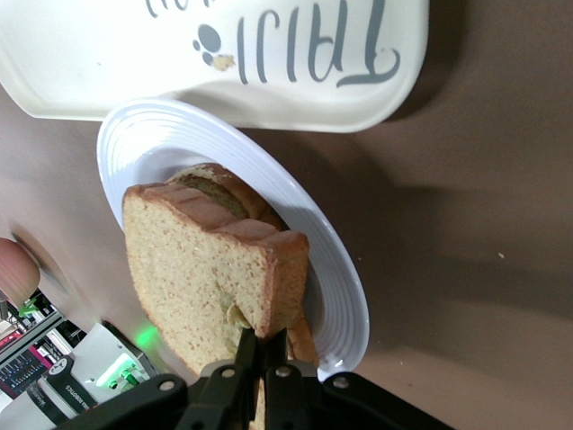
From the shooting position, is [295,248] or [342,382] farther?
[295,248]

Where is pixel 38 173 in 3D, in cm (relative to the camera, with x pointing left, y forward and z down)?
(32.9, 45.9, -5.5)

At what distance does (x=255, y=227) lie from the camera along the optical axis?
15.1 cm

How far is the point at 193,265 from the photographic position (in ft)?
0.564

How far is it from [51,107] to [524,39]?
13.80 inches

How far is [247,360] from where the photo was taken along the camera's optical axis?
12.8cm

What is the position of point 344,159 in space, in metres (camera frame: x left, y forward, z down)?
(-0.028, 0.167, -0.027)

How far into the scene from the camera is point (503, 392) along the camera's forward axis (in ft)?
0.633

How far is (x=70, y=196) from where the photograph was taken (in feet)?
1.424

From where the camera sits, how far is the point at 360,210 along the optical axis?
179 millimetres

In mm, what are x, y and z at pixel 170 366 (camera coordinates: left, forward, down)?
(230, 687, 301)

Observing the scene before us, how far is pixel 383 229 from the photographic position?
177mm

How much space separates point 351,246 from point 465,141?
0.087 metres

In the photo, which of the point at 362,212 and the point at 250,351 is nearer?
the point at 250,351

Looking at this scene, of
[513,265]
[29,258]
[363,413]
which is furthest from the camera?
[29,258]

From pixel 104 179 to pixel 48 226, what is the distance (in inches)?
17.80

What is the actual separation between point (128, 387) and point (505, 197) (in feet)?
2.868

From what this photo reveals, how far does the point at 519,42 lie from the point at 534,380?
16.5 centimetres

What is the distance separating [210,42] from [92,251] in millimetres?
459

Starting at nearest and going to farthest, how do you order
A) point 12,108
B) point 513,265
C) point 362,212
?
point 513,265 < point 362,212 < point 12,108

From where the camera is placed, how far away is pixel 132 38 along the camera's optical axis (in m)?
0.200

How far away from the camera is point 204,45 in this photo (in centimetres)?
17.3

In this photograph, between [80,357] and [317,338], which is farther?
[80,357]
